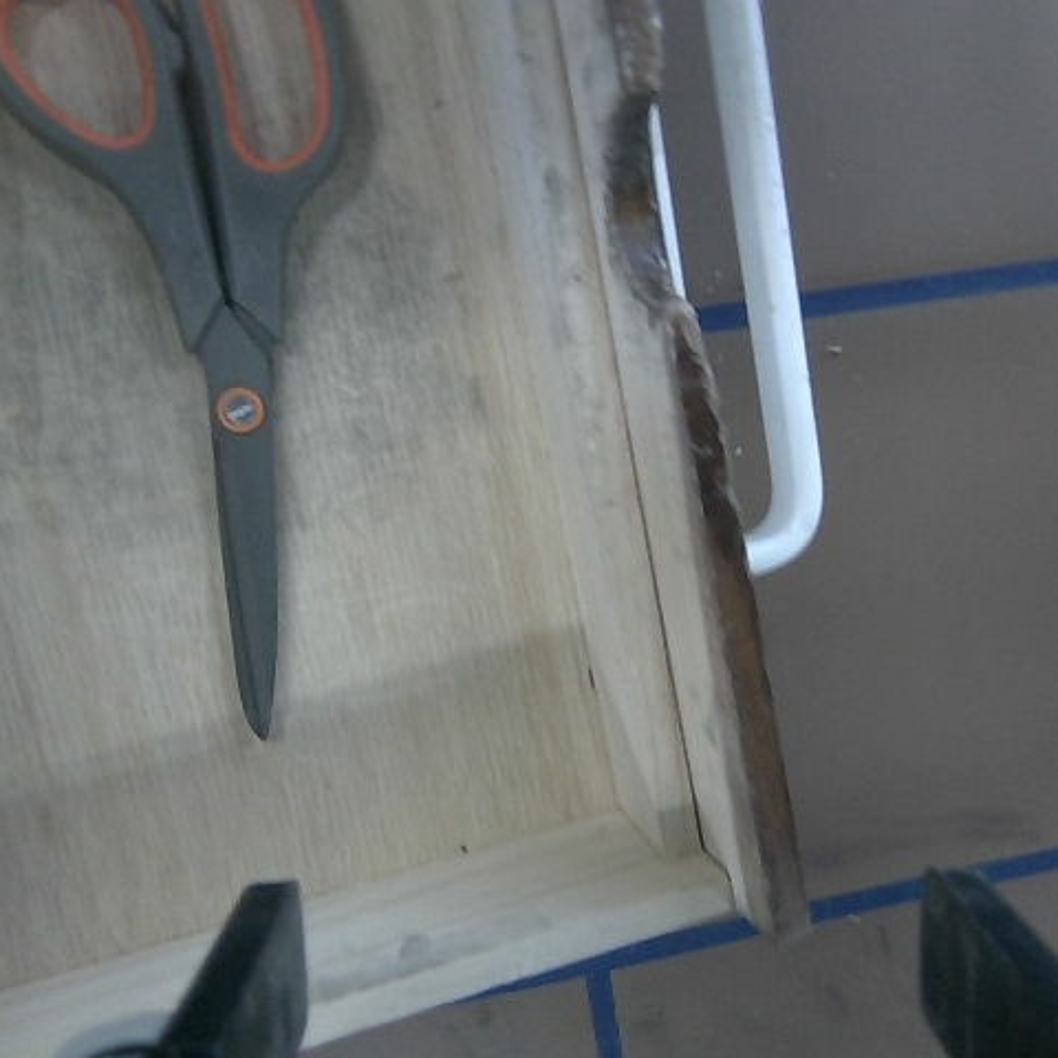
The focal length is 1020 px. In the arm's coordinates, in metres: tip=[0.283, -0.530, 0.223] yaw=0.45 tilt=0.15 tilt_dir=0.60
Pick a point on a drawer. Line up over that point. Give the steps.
Drawer: at (516, 772)
Going straight down, the gripper lands at: (517, 722)
Gap right in the picture ≈ -0.001 m
Gap up in the picture ≈ -0.013 m
Picture right, in the arm's axes = (cos(yaw), sin(yaw)) = (cos(0.45), sin(0.45)) = (0.900, 0.435)
Picture up, in the arm's axes = (-sin(yaw), cos(yaw)) = (-0.435, 0.900)
Move = gap right · picture right + gap up · picture up = -0.001 · (0.900, 0.435) + (-0.013) · (-0.435, 0.900) = (0.005, -0.012) m
Goal = tip + move = (0.283, -0.530) + (0.005, -0.012) = (0.288, -0.542) m
Length of the move = √(0.005² + (-0.012)²) = 0.013 m
Lined up before moving (within 0.02 m)? 0.013 < 0.02, so yes
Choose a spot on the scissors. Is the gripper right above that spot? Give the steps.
Scissors: at (212, 203)
Going straight down, the gripper lands at: (517, 722)
Gap right in the picture ≈ -0.069 m
Gap up in the picture ≈ 0.128 m
Picture right, in the arm's axes = (cos(yaw), sin(yaw)) = (cos(0.45), sin(0.45)) = (0.900, 0.435)
Picture up, in the arm's axes = (-sin(yaw), cos(yaw)) = (-0.435, 0.900)
Move = gap right · picture right + gap up · picture up = -0.069 · (0.900, 0.435) + 0.128 · (-0.435, 0.900) = (-0.118, 0.085) m
Goal = tip + move = (0.283, -0.530) + (-0.118, 0.085) = (0.165, -0.445) m
Length of the move = √((-0.118)² + 0.085²) = 0.145 m
Lined up (within 0.02 m)? 0.145 ≥ 0.02, so no
